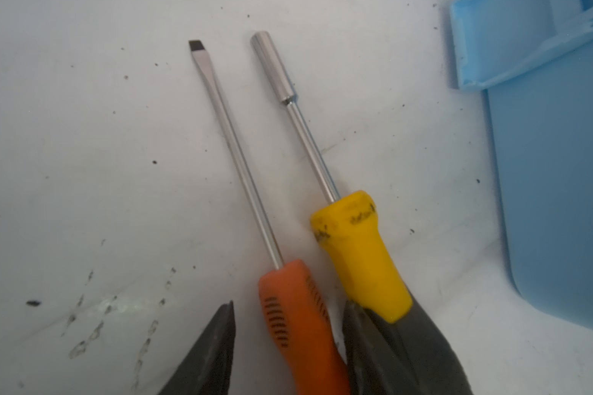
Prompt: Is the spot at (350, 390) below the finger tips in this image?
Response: Yes.

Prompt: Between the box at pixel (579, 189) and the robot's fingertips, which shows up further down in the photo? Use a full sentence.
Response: In the photo, the robot's fingertips appear further down.

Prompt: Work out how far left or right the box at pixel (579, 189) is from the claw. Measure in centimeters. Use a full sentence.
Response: The side-to-side move that centers the gripper on the box at pixel (579, 189) is 11.2 centimeters right.

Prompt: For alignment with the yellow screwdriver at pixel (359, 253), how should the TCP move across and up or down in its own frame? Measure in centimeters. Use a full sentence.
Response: The sideways and vertical offset from the gripper's axis to the yellow screwdriver at pixel (359, 253) is 2.6 centimeters right and 2.3 centimeters up.

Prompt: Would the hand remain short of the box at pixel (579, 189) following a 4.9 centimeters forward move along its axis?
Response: No

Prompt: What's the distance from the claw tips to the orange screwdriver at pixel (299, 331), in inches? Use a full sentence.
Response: The separation between the fingertips and the orange screwdriver at pixel (299, 331) measures 0.3 inches.

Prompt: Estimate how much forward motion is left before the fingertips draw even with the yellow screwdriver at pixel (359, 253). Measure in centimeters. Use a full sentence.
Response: Counting only the direction the gripper points, the yellow screwdriver at pixel (359, 253) is ahead of the jaw tips by 0.9 centimeters.

